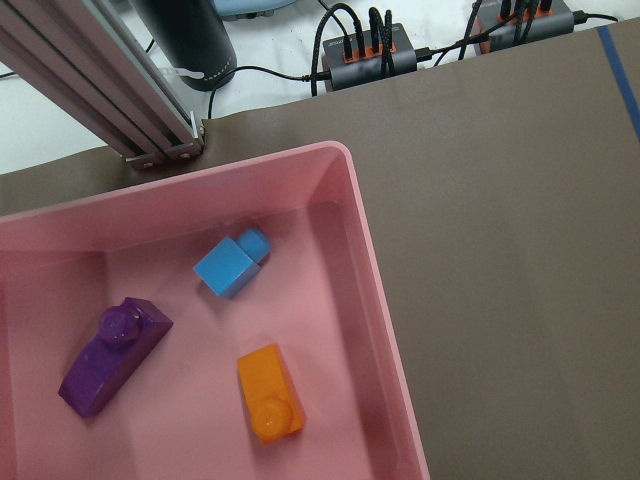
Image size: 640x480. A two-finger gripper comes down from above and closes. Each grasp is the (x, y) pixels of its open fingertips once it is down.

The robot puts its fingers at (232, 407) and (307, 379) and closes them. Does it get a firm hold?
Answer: Yes

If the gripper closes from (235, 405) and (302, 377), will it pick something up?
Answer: Yes

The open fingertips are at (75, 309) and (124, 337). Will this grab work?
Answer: No

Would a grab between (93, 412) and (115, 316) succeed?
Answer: No

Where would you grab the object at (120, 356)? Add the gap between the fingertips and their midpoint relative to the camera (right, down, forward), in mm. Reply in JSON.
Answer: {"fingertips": [[84, 335], [133, 380]], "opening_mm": 54, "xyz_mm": [-164, 92, 357]}

